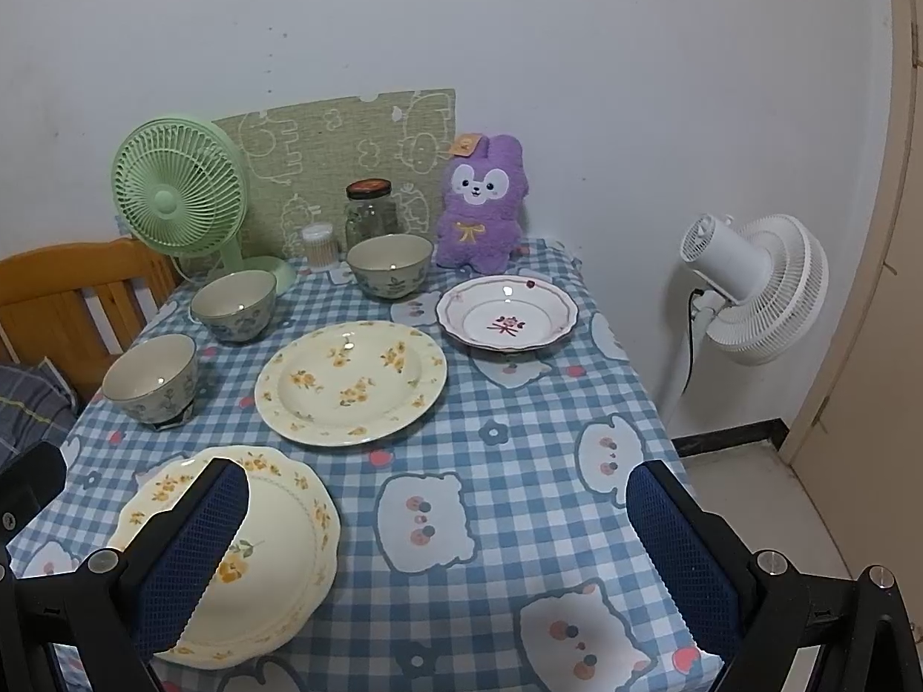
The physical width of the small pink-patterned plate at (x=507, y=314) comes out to 174 mm.
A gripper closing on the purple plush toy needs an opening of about 120 mm.
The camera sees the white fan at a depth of 628 mm.
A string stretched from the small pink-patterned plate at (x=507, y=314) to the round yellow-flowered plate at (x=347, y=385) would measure 230 mm.
